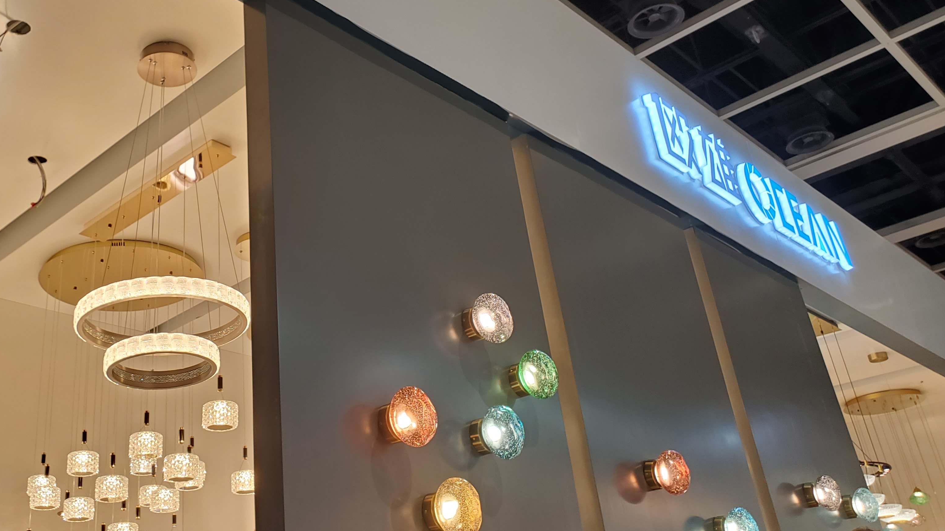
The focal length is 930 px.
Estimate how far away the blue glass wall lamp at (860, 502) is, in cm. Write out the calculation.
Edge pixels: (840, 504), (880, 504)
Real size ≈ 18.0 cm
Size in pixels = 880 − 840 = 40 px
Depth = focal length × real size ÷ size in pixels = 930 × 18.0 ÷ 40 = 418.5 cm
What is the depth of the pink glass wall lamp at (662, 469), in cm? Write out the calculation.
Edge pixels: (641, 472), (690, 472)
Real size ≈ 16.0 cm
Size in pixels = 690 − 641 = 49 px
Depth = focal length × real size ÷ size in pixels = 930 × 16.0 ÷ 49 = 303.7 cm
